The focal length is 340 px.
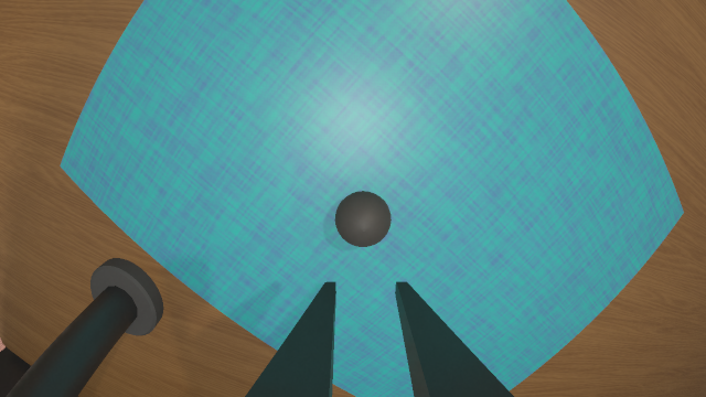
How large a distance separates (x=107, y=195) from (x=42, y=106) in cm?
13.2

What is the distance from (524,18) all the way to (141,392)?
625 mm

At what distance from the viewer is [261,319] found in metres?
0.317

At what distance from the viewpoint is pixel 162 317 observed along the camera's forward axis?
32.1cm

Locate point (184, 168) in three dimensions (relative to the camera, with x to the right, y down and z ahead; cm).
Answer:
(-14.5, -2.6, 27.0)

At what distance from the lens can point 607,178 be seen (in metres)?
0.272

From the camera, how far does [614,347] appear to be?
34.6 centimetres

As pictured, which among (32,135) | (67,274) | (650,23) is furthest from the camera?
(67,274)

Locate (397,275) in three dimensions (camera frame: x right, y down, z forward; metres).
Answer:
(0.040, 0.069, 0.301)

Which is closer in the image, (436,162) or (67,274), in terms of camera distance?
(436,162)

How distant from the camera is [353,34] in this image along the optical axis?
23.9 cm

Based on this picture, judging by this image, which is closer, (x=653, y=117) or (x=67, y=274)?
(x=653, y=117)

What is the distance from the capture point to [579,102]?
0.824 ft

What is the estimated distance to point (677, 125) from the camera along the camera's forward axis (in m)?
0.253

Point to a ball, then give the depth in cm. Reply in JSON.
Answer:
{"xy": [363, 218], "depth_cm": 24.0}

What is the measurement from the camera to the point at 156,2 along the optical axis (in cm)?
22.5

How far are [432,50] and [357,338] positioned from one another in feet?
0.892

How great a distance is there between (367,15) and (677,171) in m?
0.381
